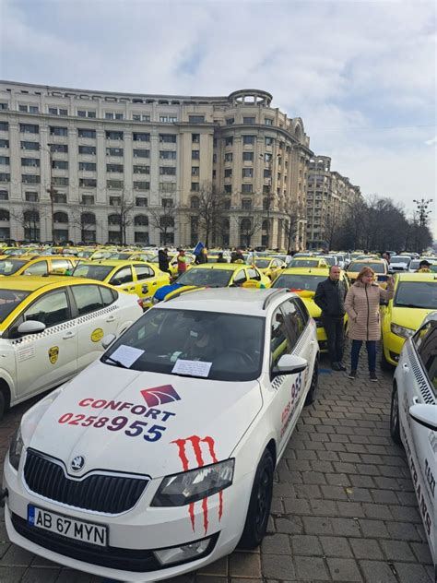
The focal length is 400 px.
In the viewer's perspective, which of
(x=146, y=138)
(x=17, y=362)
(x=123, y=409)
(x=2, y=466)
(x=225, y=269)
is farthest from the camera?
(x=146, y=138)

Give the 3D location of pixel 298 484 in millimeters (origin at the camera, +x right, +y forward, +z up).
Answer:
(706, 3512, -1709)

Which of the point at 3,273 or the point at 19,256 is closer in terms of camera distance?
the point at 3,273

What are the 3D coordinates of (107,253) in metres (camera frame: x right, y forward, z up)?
(-6.95, 24.81, 2.39)

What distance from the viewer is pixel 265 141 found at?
79.2m

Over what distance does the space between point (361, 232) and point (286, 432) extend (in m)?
81.0

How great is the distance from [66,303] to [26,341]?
97 centimetres

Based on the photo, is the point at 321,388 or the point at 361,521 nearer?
the point at 361,521

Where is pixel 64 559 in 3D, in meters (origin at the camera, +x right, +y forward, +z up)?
(-0.88, 2.27, -1.53)

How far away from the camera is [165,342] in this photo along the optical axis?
3.70 m

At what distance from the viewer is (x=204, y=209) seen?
73.5 meters

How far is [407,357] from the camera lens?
4.38m

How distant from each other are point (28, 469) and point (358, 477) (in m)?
2.81

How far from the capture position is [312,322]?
217 inches

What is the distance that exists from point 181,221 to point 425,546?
3118 inches

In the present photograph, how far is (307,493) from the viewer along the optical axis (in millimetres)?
3395

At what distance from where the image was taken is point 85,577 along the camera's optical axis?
2.46m

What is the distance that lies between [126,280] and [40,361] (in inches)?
236

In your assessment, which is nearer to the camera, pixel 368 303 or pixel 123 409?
pixel 123 409

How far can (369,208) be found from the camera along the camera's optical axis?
78.8 m

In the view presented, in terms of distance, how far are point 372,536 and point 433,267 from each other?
1473 centimetres

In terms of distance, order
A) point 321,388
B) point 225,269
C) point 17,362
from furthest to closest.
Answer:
1. point 225,269
2. point 321,388
3. point 17,362

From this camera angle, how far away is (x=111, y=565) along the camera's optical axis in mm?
2203
